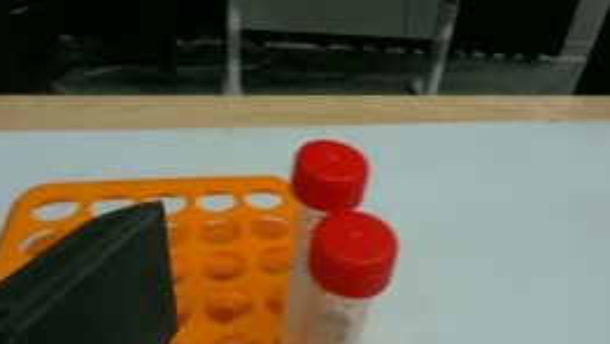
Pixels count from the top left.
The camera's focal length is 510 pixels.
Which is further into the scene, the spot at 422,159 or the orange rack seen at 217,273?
spot at 422,159
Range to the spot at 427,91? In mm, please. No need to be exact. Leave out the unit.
1913
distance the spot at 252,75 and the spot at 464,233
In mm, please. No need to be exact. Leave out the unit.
1711
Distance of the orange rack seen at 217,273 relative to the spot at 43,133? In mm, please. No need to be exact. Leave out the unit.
221
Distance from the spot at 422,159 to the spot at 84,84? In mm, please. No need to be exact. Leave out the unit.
1623
